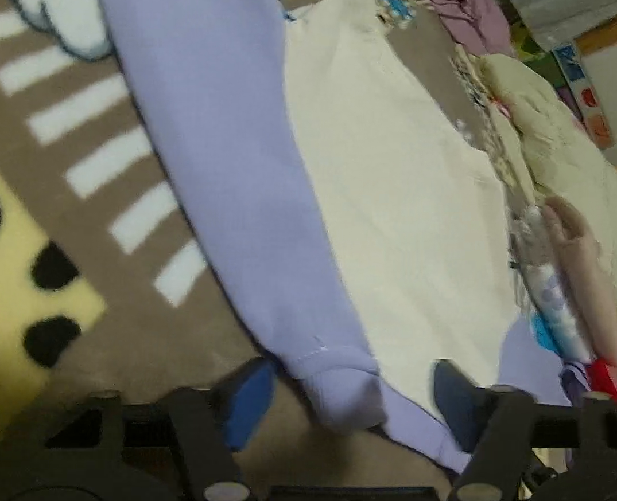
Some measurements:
What is the depth value of the spot at pixel x=512, y=145 (centimeters)? Return JSON.
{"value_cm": 93.5}
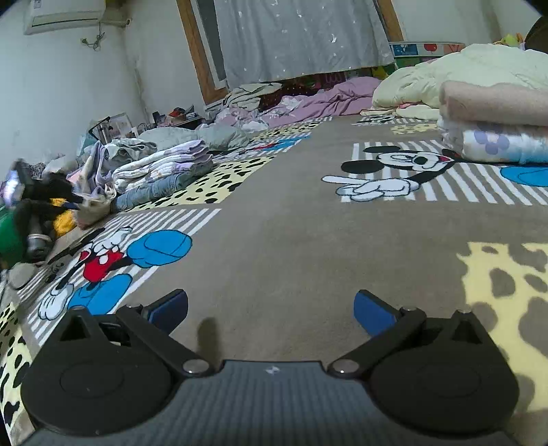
What is the depth value of the spot at pixel x=307, y=35 (centimeters)? Return JSON.
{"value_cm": 126.0}
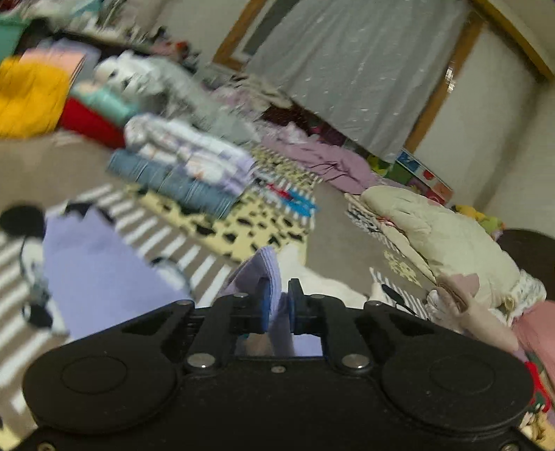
What is the depth value of the spot at pixel x=377, y=312 (centimeters)? Return JSON.
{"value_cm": 8.3}
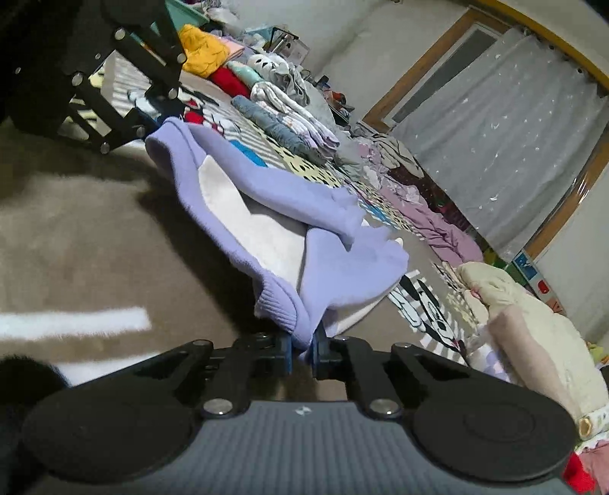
What is the depth value of the spot at pixel x=243, y=71 (centimeters)? Return JSON.
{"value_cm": 66.9}
